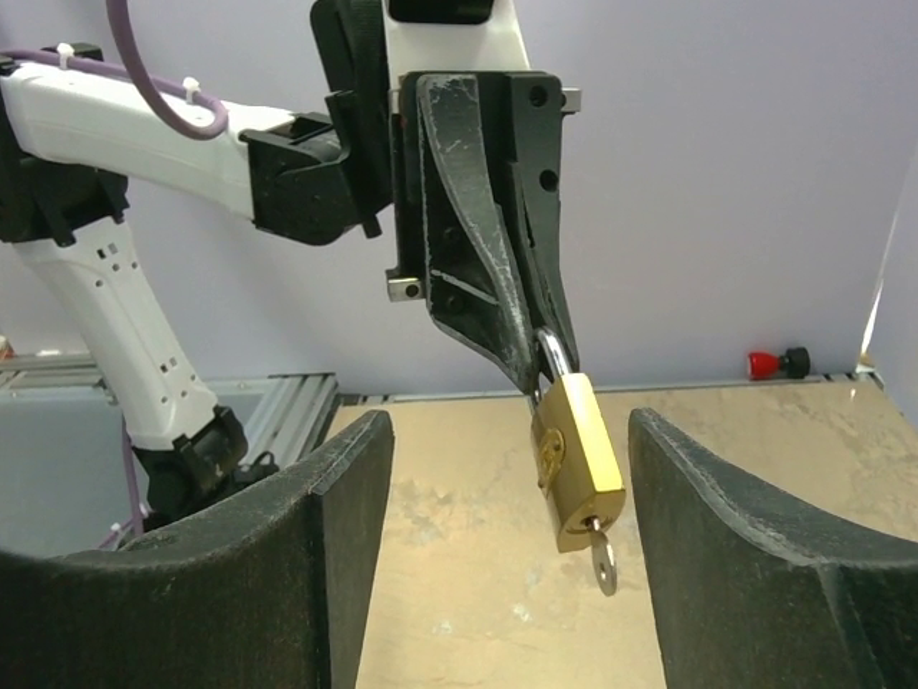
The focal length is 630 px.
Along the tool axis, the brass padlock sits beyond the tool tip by 10 millimetres.
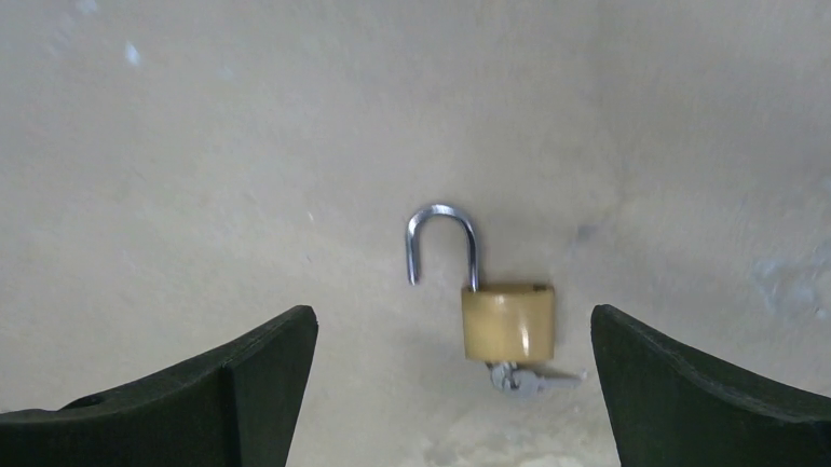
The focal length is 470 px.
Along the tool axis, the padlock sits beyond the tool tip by 21 millimetres.
